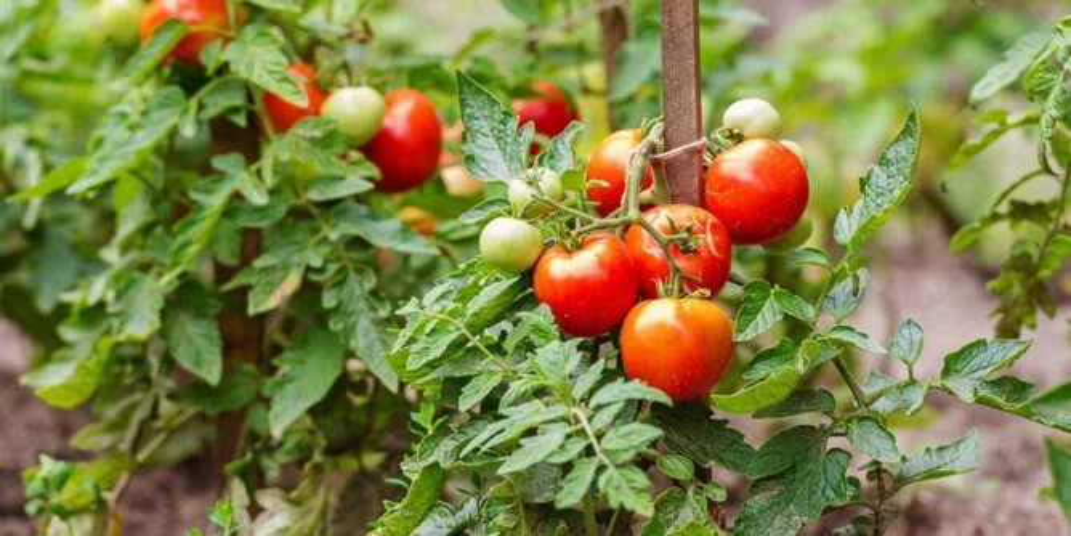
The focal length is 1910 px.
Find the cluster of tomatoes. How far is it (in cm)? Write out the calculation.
Position in the image: (640, 257)
Opposite edges: (541, 302), (807, 177)
Span in the image = √((807 - 541)² + (302 - 177)²) = 294 px
Actual span ≈ 16.9 cm
Depth = focal length × actual span / span in the image = 1910 × 16.9 / 294 = 109.8 cm
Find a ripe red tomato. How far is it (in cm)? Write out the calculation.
Position in the image: (677, 345)
Opposite edges: (621, 339), (731, 352)
Span in the image = √((731 - 621)² + (352 - 339)²) = 111 px
Actual span ≈ 6.2 cm
Depth = focal length × actual span / span in the image = 1910 × 6.2 / 111 = 106.7 cm
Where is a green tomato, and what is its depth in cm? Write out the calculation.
Position in the image: (510, 244)
Opposite edges: (480, 238), (542, 249)
Span in the image = √((542 - 480)² + (249 - 238)²) = 63 px
Actual span ≈ 3.6 cm
Depth = focal length × actual span / span in the image = 1910 × 3.6 / 63 = 109.1 cm
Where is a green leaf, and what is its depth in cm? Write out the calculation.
Position in the image: (881, 188)
Opposite edges: (845, 246), (917, 114)
Span in the image = √((917 - 845)² + (246 - 114)²) = 150 px
Actual span ≈ 8.7 cm
Depth = focal length × actual span / span in the image = 1910 × 8.7 / 150 = 110.8 cm
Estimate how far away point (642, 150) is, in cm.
111.5
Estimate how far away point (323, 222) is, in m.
1.377
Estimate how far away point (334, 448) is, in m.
1.416
